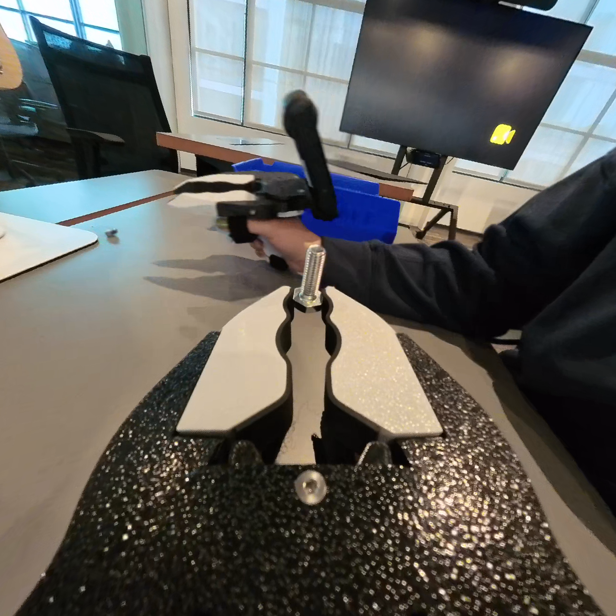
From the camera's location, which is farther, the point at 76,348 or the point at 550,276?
the point at 550,276

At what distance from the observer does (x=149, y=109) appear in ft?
4.167

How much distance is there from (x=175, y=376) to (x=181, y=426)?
0.018m

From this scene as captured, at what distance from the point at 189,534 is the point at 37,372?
21.4cm

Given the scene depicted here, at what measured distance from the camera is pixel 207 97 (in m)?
3.542

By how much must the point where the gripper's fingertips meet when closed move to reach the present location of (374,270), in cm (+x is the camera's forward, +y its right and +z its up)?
(16.8, 8.1, 3.6)

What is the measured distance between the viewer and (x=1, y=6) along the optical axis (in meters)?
3.234

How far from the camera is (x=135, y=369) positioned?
194mm

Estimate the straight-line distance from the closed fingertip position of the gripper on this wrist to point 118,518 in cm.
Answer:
11.3

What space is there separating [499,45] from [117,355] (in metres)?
3.194

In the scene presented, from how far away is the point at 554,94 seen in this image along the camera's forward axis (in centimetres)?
210.4

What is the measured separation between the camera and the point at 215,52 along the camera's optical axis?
3286 millimetres

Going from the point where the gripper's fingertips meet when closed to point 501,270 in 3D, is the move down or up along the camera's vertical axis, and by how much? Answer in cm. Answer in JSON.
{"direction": "up", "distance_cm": 3.2}

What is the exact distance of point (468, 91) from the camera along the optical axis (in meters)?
2.169

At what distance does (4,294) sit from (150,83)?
1.570 metres

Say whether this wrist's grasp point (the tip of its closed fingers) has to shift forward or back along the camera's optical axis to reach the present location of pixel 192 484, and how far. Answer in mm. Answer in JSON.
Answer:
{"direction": "back", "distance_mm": 94}

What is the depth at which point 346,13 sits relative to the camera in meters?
2.969

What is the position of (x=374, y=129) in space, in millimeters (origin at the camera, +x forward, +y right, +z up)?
(2379, 616, 1647)

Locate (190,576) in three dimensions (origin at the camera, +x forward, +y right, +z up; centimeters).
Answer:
(4.0, -1.8, -4.1)

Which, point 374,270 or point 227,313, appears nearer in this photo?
point 227,313

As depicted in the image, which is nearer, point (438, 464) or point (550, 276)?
point (438, 464)

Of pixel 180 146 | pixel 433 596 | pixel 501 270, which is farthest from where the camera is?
pixel 180 146

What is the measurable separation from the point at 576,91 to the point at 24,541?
16.421ft

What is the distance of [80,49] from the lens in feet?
3.384

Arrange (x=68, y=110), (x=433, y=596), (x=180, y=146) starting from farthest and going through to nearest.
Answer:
(x=68, y=110), (x=180, y=146), (x=433, y=596)

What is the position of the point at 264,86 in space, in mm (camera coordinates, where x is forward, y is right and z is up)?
(3414, -570, 2923)

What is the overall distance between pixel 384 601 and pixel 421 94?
301.9 cm
